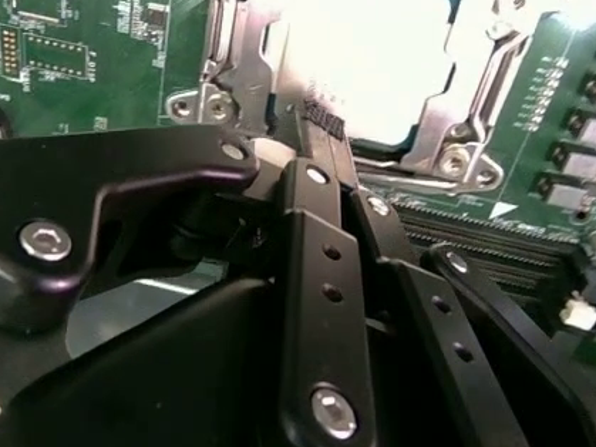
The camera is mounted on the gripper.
Q1. Farther one, point (228, 299) or point (288, 91)?
A1. point (288, 91)

Q2. Is point (380, 335) nearer to the camera than point (518, 208), or the other way round?
A2. point (380, 335)

Q3. How far does the camera sit from point (228, 434)?
A3. approx. 0.066 metres

Q4. Work out how far point (263, 74) is from the camera's viewpoint.
A4. approx. 0.153 metres

Q5. Quick one: depth of point (178, 134)?
A5. approx. 0.109 metres

Q6. Kindly provide the distance between point (228, 434) and point (178, 134).
A6. approx. 0.062 metres

Q7. Can you measure point (228, 299) to point (380, 335)?
A7. approx. 0.028 metres

Q8. What's the 3D distance point (288, 91) to point (263, 74)?
A8. approx. 0.008 metres

